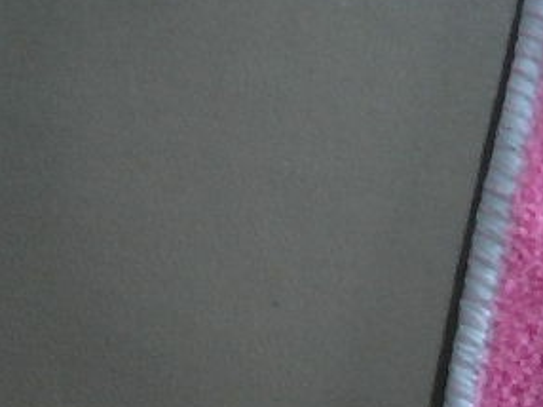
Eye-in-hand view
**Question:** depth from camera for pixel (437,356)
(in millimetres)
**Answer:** 163 millimetres, roughly.

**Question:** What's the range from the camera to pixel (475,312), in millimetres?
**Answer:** Estimated at 162 millimetres.

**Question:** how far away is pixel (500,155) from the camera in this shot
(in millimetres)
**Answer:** The depth is 168 millimetres.

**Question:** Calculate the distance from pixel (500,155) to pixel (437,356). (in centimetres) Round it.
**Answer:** Somewhere around 4 centimetres.

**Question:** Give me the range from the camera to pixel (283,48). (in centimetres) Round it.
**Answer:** About 18 centimetres from the camera.

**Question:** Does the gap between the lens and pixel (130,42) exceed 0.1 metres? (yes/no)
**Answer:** Yes

